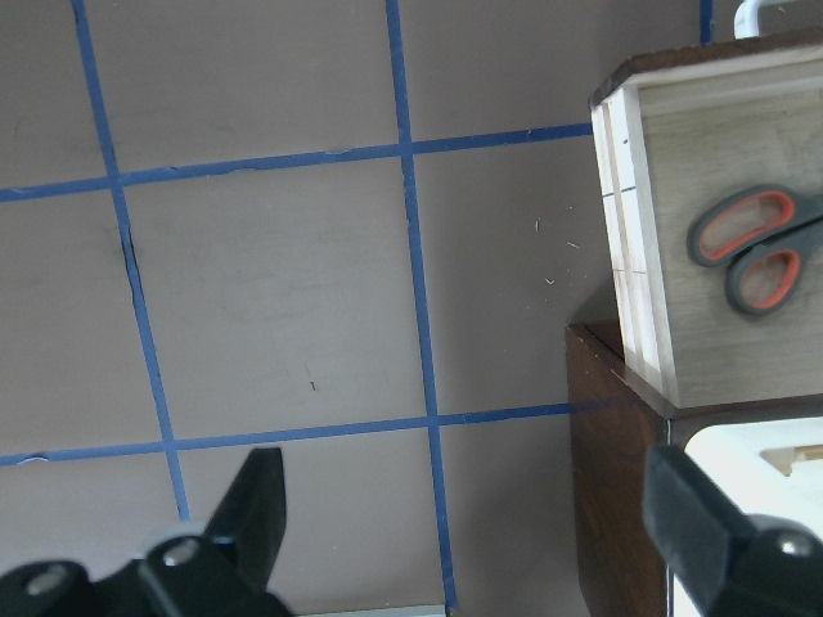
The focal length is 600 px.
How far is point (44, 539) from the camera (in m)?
0.553
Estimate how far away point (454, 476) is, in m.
0.537
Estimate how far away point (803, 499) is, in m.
0.240
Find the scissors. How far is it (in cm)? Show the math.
Pixel: (764, 230)
Edge pixels: (731, 196), (800, 277)
Span in the image = sqrt((800 - 731)^2 + (277 - 196)^2) = 106 px
Actual span: about 6.7 cm
Distance = focal length * actual span / span in the image = 600 * 6.7 / 106 = 37.9 cm
